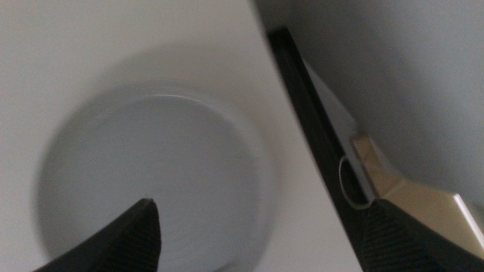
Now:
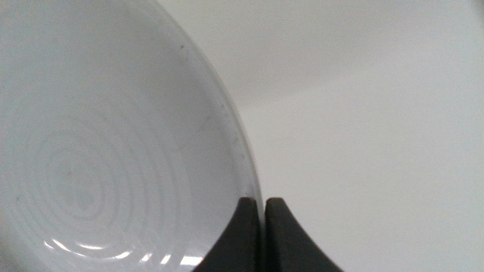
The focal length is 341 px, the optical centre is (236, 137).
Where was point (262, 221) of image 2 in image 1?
on the gripper
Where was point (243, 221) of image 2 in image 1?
on the gripper
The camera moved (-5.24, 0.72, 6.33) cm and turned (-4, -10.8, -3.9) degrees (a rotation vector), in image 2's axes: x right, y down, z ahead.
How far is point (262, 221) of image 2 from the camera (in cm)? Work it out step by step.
In image 1: it moves with the camera, so can't triangulate
Depth by eye ≈ 11.6 cm
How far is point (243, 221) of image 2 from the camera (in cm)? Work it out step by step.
In image 1: it moves with the camera, so can't triangulate
Depth by eye ≈ 9.8 cm
